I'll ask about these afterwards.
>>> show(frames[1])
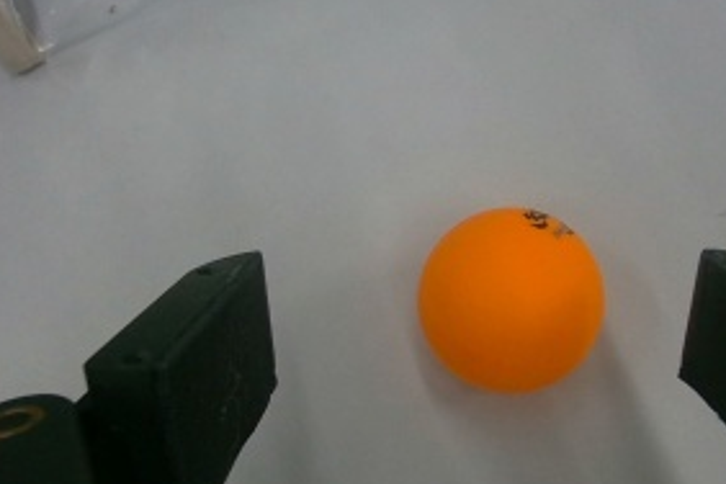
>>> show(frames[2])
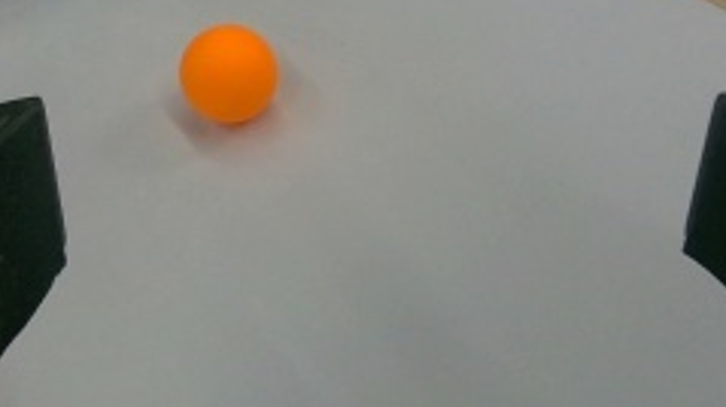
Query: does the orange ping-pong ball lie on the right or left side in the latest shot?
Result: left
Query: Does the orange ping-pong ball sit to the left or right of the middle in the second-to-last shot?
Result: right
